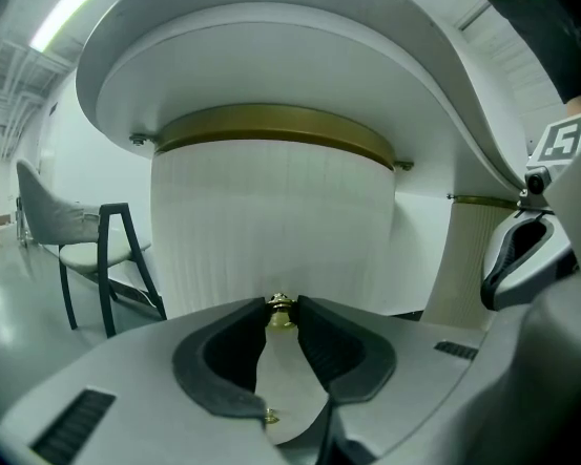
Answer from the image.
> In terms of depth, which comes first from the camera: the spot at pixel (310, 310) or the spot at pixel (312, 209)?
the spot at pixel (310, 310)
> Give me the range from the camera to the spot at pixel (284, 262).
11.4 cm
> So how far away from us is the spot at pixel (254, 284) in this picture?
11.3 cm
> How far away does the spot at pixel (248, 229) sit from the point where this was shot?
10.7 cm
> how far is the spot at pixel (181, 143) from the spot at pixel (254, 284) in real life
12.7 cm
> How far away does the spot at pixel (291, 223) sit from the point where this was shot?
11.0 cm
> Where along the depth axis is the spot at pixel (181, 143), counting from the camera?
9.9 cm
